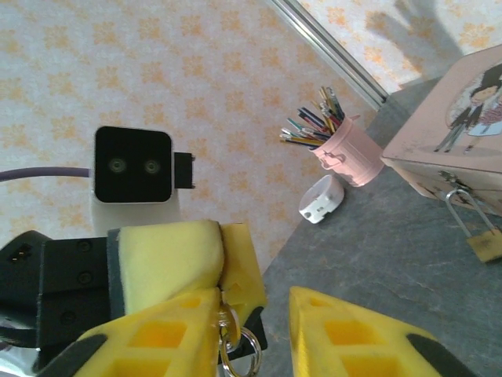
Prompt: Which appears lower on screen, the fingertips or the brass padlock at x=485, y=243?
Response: The fingertips.

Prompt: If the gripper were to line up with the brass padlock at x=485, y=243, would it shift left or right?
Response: Right.

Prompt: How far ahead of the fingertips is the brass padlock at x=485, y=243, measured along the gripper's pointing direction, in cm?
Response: About 17 centimeters.

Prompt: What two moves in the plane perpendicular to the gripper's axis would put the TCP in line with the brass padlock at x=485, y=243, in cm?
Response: 22 centimeters right; 11 centimeters down.

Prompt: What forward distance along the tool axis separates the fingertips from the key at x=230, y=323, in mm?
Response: About 8 millimeters.

